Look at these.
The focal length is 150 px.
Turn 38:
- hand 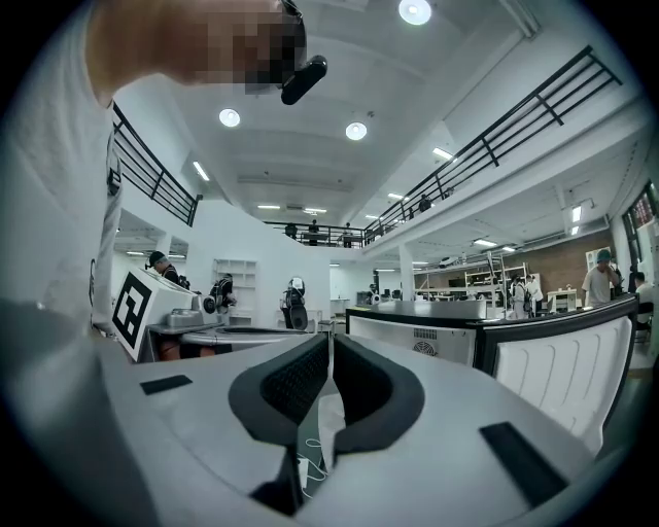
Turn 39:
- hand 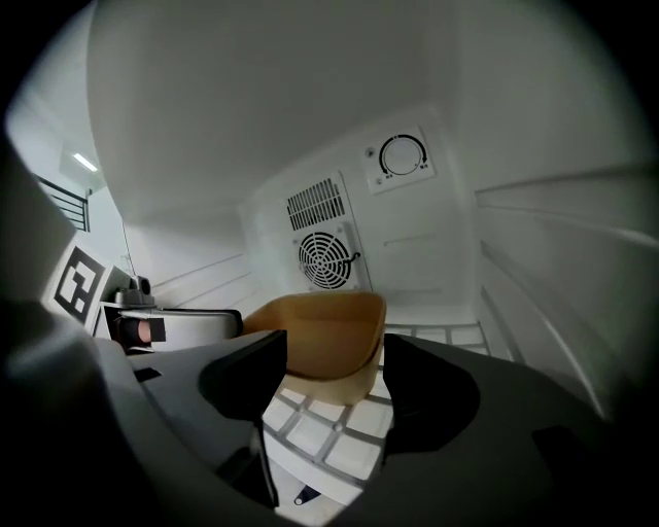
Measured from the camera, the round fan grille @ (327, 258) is 19 centimeters away.
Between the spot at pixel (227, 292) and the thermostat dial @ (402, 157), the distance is 32 centimeters.
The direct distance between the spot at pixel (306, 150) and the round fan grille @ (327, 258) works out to 14 centimeters.
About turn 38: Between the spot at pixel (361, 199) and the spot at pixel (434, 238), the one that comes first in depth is the spot at pixel (434, 238).
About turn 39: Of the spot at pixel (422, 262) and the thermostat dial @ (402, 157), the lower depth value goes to the thermostat dial @ (402, 157).
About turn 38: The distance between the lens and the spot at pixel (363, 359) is 7 centimeters.
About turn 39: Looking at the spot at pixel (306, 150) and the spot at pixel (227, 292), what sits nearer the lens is the spot at pixel (306, 150).
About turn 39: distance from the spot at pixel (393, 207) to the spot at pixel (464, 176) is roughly 7 centimeters
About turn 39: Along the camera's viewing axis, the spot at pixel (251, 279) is 29 centimeters out.
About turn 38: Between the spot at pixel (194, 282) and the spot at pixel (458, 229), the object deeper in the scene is the spot at pixel (194, 282).
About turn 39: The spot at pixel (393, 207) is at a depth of 15 centimeters.
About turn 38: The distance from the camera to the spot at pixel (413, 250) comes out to 384 centimeters.
